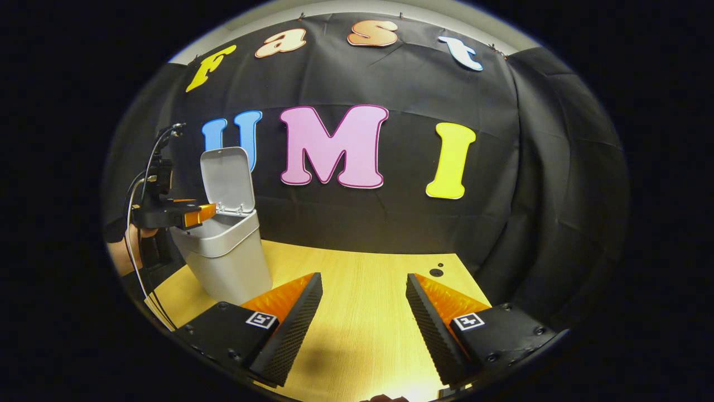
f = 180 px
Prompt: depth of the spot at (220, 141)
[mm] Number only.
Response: 512

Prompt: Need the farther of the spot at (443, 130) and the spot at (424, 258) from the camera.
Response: spot at (424, 258)

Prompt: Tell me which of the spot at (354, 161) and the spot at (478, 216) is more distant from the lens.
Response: spot at (478, 216)

